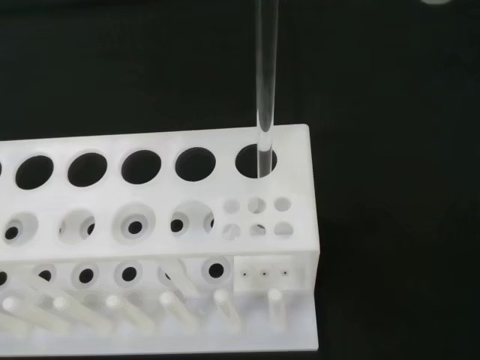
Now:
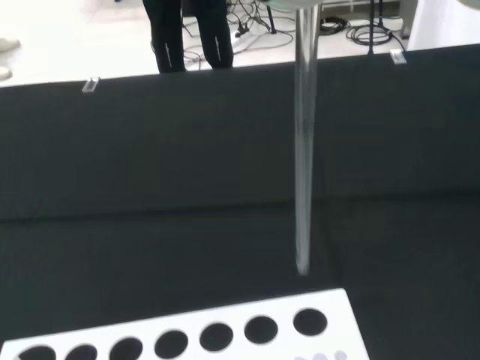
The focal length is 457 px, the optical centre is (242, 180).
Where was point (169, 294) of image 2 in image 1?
[101, 100]
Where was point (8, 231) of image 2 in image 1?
out of view
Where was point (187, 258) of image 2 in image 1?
[123, 59]
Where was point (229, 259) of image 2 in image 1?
[171, 60]
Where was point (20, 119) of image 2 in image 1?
out of view
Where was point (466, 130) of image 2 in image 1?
out of view
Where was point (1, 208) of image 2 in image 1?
out of view
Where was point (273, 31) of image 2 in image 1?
out of view
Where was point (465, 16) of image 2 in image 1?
out of view
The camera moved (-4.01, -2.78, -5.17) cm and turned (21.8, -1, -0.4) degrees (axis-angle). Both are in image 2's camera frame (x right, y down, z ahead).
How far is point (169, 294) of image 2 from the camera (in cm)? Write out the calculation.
In image 1: (101, 100)
Lens distortion: small
Without the rotation = (101, 100) rotated by (-21.8, 1, 0.4) degrees = (109, 275)
Disparity in x = 109 - 169 = -60 px
Pixels from centre = 109 - 242 = -133 px
Depth = (focal length × move right - pixels from centre × move ahead) / disparity = (457 × (-4.01) - (-133) × (-5.17)) / (-60) = (-1832.57 - 687.61) / (-60) = -2520.18 / (-60) = 42.0 cm
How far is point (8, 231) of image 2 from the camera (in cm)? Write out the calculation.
In image 1: out of view, so can't triangulate
Depth by eye ≈ 51.4 cm
